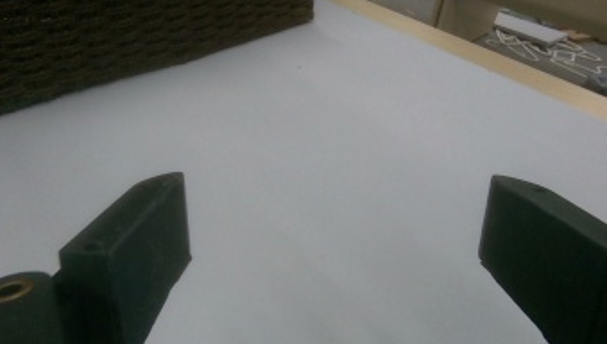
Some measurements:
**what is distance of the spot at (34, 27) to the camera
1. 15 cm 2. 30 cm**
2. 30 cm

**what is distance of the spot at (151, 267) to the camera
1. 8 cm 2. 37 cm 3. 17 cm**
1. 8 cm

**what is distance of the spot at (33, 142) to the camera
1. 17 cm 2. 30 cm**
2. 30 cm

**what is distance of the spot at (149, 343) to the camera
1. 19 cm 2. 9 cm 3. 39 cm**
1. 19 cm

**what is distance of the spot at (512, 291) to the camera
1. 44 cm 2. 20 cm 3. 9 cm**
3. 9 cm

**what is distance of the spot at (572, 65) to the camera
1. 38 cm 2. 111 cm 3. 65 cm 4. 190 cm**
4. 190 cm

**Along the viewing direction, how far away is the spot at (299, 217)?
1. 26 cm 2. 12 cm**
1. 26 cm

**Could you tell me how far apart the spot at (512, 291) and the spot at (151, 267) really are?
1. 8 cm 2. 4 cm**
1. 8 cm

